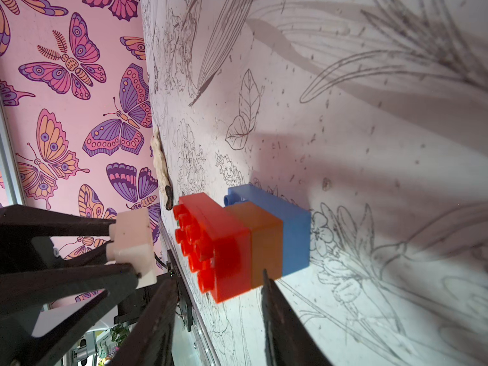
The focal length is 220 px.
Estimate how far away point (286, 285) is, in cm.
14.5
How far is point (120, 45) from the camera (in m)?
0.65
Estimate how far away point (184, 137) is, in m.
0.34
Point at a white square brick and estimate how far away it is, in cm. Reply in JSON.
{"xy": [134, 241], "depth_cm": 12.2}
